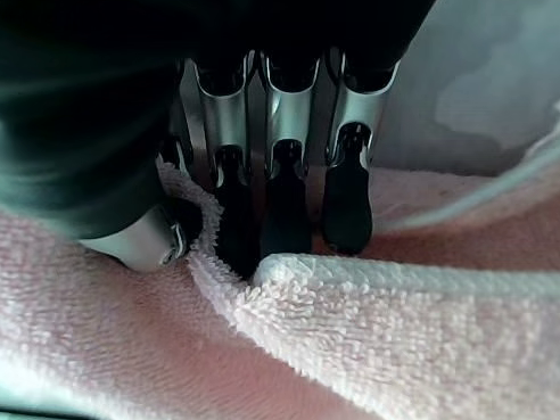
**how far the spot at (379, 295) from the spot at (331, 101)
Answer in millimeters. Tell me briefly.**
roughly 67mm

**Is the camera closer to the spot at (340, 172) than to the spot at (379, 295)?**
no

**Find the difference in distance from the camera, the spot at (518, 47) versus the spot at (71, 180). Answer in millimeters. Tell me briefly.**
The gap is 80mm.

